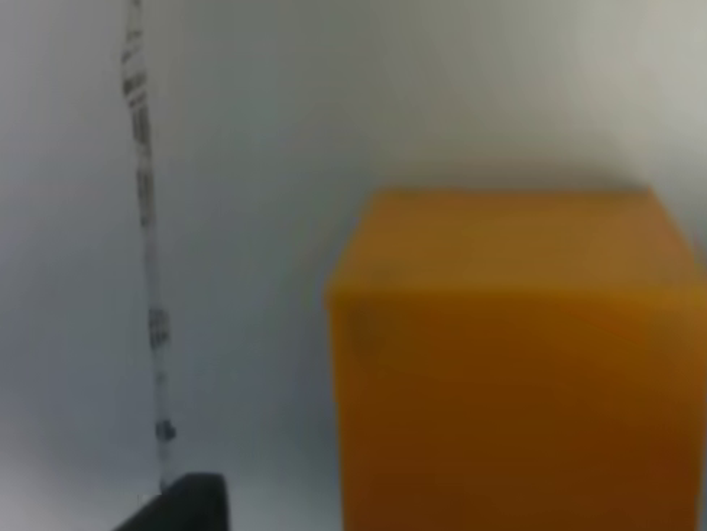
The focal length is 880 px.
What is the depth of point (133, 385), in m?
0.154
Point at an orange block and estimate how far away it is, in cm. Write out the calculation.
Pixel: (522, 336)
Opposite edges: (338, 395), (706, 398)
Apparent size = sqrt((706 - 338)^2 + (398 - 395)^2) = 368 px
Actual size: about 4.4 cm
Depth = focal length * actual size / apparent size = 880 * 4.4 / 368 = 10.5 cm
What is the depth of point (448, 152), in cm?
13.6
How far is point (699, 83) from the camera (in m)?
0.130
